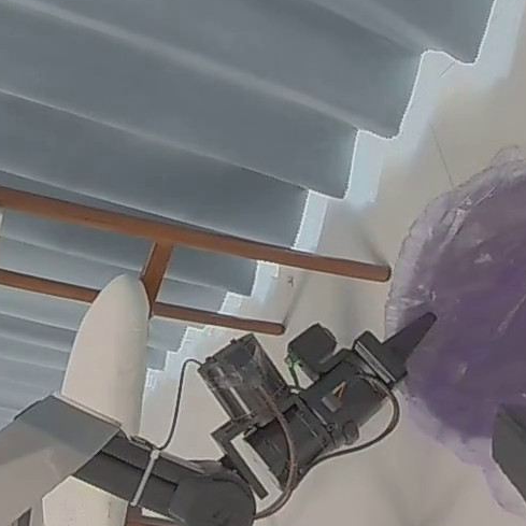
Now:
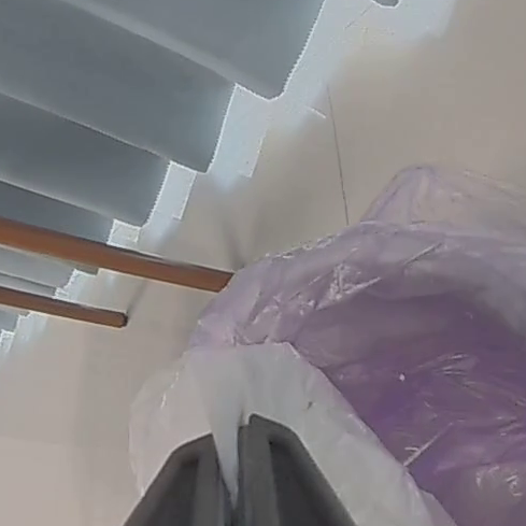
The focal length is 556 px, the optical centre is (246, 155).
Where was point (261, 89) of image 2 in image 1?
[383, 132]
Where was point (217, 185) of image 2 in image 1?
[351, 208]
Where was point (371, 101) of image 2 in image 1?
[465, 129]
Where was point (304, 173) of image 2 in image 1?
[423, 186]
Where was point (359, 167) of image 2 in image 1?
[463, 174]
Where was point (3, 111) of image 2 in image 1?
[184, 169]
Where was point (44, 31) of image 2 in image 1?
[223, 106]
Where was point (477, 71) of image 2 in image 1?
out of view
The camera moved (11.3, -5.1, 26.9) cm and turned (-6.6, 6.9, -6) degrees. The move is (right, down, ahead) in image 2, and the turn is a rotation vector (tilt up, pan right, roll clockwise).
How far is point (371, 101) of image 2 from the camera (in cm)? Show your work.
Match in image 1: (465, 129)
Lens distortion: too large to triangulate
Depth by eye ~ 60.3 cm
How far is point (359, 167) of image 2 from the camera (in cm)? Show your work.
Match in image 1: (463, 174)
Lens distortion: too large to triangulate
Depth by eye ~ 58.5 cm
